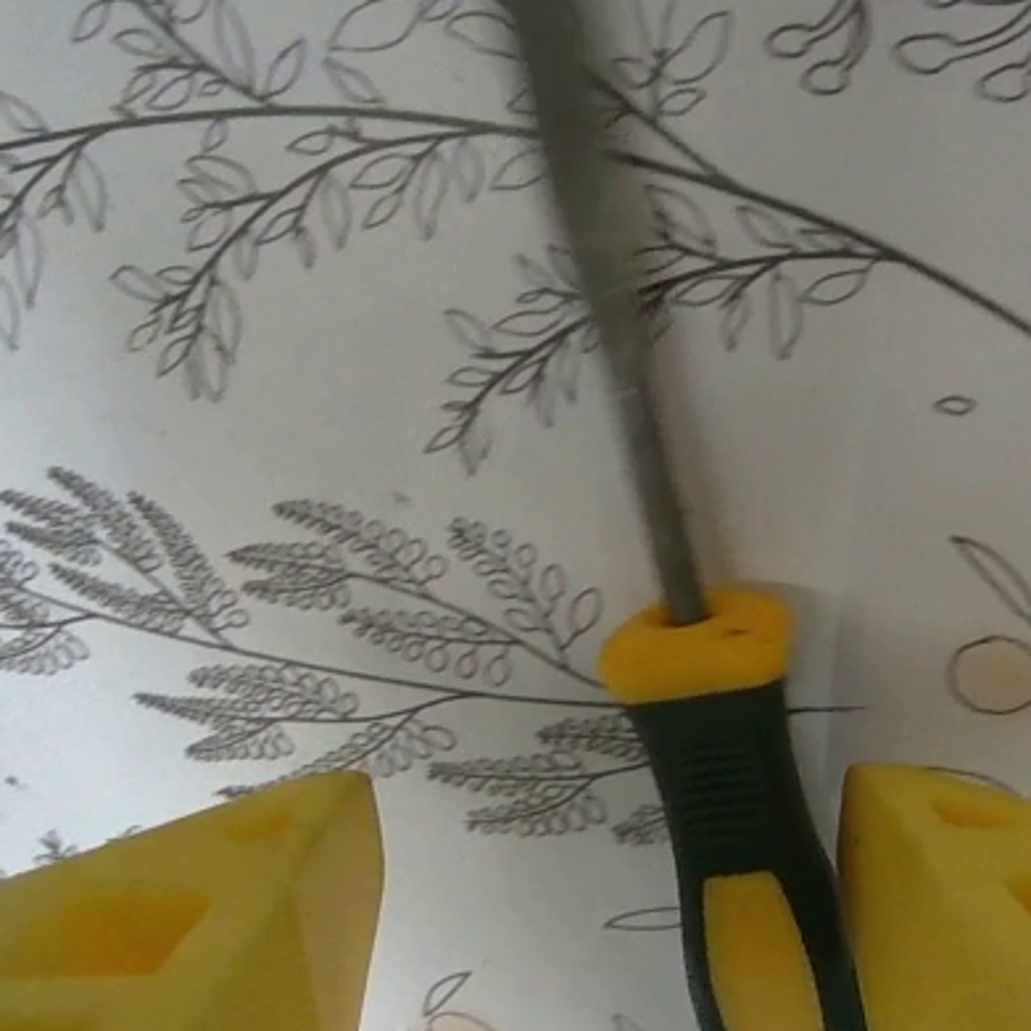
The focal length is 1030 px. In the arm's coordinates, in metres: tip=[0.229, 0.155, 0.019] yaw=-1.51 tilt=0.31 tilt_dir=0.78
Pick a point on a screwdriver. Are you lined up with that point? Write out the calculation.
Screwdriver: at (729, 826)
Spot straight below the gripper: (628, 766)
Gap right in the image ≈ 0.011 m
Gap up in the image ≈ -0.001 m
Image right, in the arm's axes = (cos(yaw), sin(yaw)) = (cos(-1.51), sin(-1.51)) = (0.061, -0.998)
Image up, in the arm's axes = (-sin(yaw), cos(yaw)) = (0.998, 0.061)
Move = gap right × image right + gap up × image up = 0.011 × (0.061, -0.998) + (-0.001) × (0.998, 0.061) = (0.000, -0.011) m
Target = tip + move = (0.229, 0.155) + (0.000, -0.011) = (0.229, 0.144) m
Distance to move = √(0.000² + (-0.011)²) = 0.011 m
Lined up (within 0.02 m)? 0.011 < 0.02, so yes
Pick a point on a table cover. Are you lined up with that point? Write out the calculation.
Table cover: at (146, 59)
Spot straight below the gripper: (628, 766)
Gap right in the image ≈ -0.044 m
Gap up in the image ≈ 0.068 m
Image right, in the arm's axes = (cos(yaw), sin(yaw)) = (cos(-1.51), sin(-1.51)) = (0.061, -0.998)
Image up, in the arm's axes = (-sin(yaw), cos(yaw)) = (0.998, 0.061)
Move = gap right × image right + gap up × image up = -0.044 × (0.061, -0.998) + 0.068 × (0.998, 0.061) = (0.065, 0.048) m
Target = tip + move = (0.229, 0.155) + (0.065, 0.048) = (0.294, 0.203) m
Distance to move = √(0.065² + 0.048²) = 0.081 m
Lined up (within 0.02 m)? 0.081 ≥ 0.02, so no
